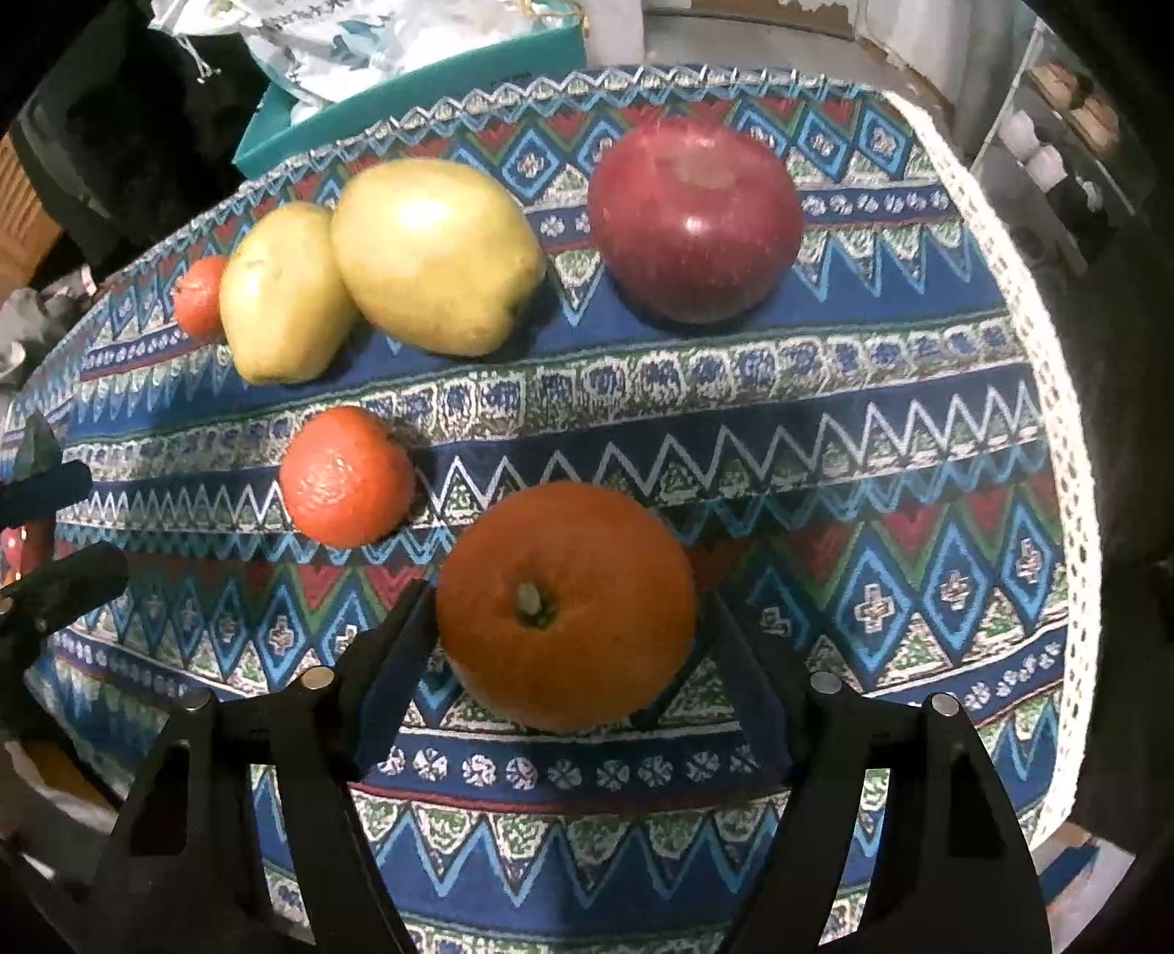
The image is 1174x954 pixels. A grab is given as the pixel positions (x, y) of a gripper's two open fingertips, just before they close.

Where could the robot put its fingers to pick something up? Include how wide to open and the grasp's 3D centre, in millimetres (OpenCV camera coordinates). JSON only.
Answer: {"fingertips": [[333, 578], [407, 402]], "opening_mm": 68, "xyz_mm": [-69, 5, 146]}

